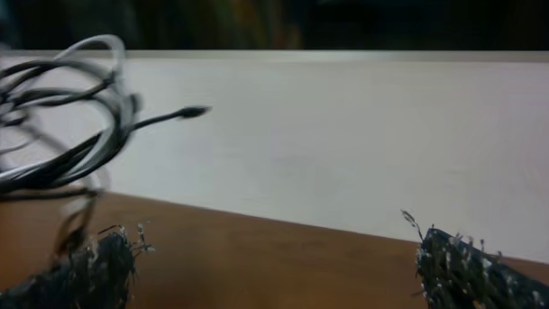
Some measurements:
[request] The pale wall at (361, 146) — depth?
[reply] 23.5 inches.
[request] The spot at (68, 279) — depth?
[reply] 2.7 inches.
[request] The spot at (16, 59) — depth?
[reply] 32.1 inches.
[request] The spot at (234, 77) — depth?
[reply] 25.1 inches.
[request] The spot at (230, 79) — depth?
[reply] 25.3 inches.
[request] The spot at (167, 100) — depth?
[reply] 27.2 inches.
